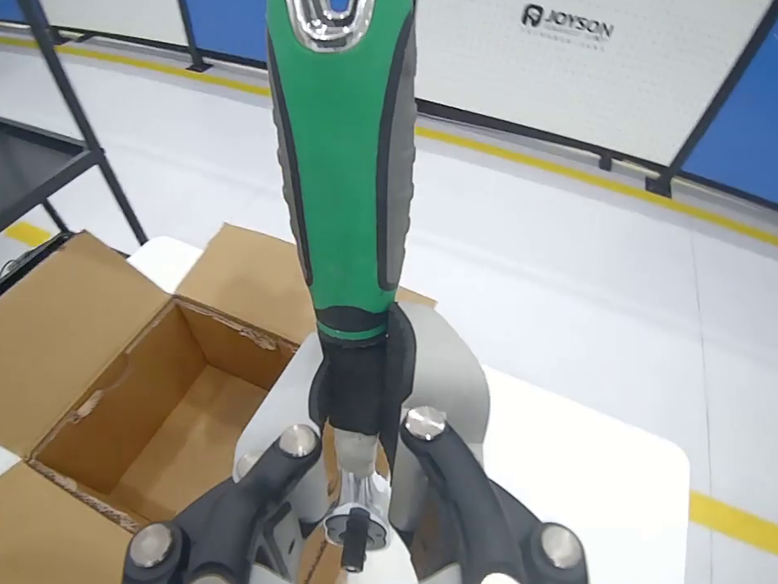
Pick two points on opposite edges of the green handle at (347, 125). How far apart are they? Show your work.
Real span ≈ 2.6 cm
Edges: (277, 128), (413, 123)
Apparent span = √((413 − 277)² + (128 − 123)²) = 136 px
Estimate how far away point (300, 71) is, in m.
0.067
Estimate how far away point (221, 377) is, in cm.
58.7
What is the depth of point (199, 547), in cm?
6.6
